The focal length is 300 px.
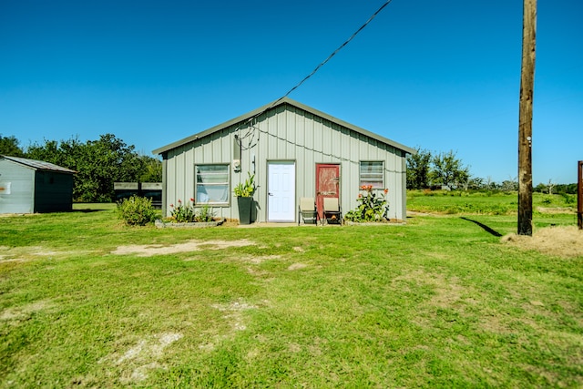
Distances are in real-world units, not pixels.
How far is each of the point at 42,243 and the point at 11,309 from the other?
4322 mm

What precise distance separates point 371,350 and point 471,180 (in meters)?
43.8

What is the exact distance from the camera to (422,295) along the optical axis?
122 inches

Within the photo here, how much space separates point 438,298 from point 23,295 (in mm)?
4257

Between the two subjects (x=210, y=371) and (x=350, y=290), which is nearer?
(x=210, y=371)

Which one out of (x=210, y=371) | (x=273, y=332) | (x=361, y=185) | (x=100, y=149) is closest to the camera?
(x=210, y=371)

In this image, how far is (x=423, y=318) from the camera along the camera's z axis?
8.61ft

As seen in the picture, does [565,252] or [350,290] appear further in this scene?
[565,252]

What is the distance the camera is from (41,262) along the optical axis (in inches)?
180

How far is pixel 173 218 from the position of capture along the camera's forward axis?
32.0ft

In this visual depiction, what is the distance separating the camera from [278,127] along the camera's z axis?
10.5 m

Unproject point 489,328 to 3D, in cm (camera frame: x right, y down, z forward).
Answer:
(158, 107, 243)

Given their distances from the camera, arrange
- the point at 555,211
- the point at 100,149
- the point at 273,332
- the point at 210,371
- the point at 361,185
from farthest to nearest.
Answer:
the point at 100,149
the point at 555,211
the point at 361,185
the point at 273,332
the point at 210,371

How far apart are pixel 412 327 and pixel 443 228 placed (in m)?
6.25

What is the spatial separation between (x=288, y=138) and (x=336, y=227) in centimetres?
361

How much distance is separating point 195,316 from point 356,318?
141cm

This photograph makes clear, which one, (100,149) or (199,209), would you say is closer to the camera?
(199,209)

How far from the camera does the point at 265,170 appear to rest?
10.4 meters

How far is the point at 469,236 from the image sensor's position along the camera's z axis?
6.43m

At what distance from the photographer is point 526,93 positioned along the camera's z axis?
18.1 feet

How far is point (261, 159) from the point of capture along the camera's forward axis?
1046 centimetres

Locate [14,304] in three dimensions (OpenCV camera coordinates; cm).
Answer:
(-266, 106, 292)

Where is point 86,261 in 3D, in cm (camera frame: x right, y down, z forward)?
(-315, 102, 468)
